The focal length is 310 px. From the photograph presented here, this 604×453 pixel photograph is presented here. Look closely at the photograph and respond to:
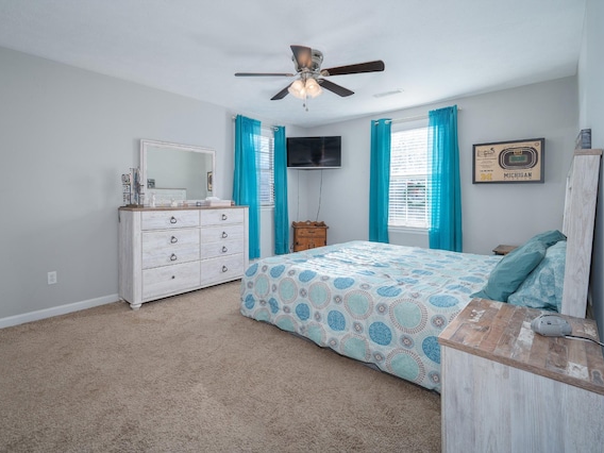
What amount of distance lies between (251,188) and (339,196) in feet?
5.46

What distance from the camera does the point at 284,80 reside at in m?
3.60

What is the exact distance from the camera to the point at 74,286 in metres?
3.27

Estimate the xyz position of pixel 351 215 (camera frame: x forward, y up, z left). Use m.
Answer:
(5.52, 0.20, -0.86)

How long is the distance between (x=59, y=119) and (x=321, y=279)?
3.08 meters

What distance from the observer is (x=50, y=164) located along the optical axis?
306cm

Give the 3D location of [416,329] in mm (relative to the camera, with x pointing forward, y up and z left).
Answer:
(1915, -624, -692)

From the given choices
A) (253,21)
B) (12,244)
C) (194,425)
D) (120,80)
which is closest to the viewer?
(194,425)

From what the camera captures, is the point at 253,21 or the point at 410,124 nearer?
the point at 253,21

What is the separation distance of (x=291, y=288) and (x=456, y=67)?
2890 mm

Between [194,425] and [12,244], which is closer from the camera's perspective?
[194,425]

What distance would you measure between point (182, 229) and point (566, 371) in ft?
11.4

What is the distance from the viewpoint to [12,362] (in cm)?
219

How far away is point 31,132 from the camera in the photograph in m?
2.92

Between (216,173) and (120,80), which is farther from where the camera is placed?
(216,173)

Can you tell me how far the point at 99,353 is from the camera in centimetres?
233

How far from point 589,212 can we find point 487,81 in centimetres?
301

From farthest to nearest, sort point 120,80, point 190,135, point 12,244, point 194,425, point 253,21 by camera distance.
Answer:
point 190,135, point 120,80, point 12,244, point 253,21, point 194,425

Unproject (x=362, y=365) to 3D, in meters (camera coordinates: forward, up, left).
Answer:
(2.20, -0.98, -0.42)

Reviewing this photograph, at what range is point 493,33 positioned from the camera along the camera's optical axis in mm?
2676

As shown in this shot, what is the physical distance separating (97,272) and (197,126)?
2.25 meters

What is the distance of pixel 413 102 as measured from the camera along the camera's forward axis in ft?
14.7

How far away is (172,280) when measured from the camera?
3556mm
